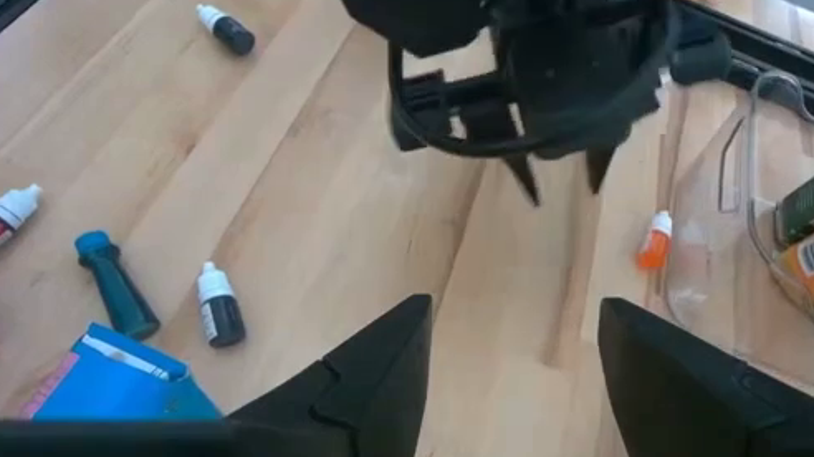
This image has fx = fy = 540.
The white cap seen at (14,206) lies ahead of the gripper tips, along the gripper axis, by 0.175 meters.
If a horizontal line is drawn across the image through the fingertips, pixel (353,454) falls below it.
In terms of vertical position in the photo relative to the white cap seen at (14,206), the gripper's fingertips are further down.
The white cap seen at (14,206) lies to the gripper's left.
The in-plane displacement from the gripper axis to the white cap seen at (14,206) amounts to 0.260 meters left and 0.037 meters down.
